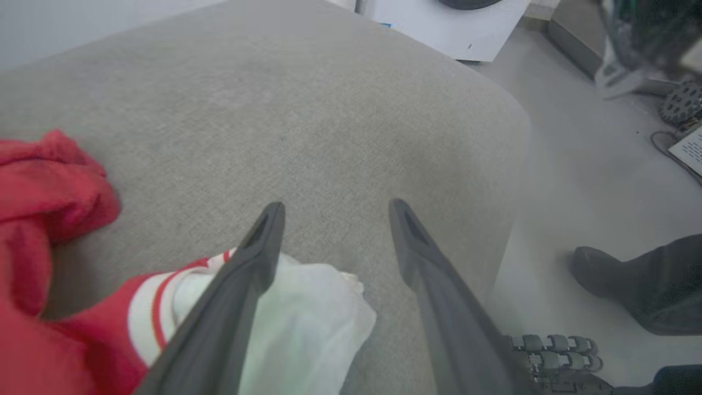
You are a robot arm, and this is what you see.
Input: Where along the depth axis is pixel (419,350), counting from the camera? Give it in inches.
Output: 6.6 in
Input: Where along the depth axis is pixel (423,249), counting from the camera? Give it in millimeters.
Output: 79 mm
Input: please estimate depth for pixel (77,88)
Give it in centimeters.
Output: 22.7 cm
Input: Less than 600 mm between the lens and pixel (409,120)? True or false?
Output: True
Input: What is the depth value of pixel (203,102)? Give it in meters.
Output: 0.237 m
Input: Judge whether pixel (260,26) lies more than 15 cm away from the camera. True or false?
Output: True
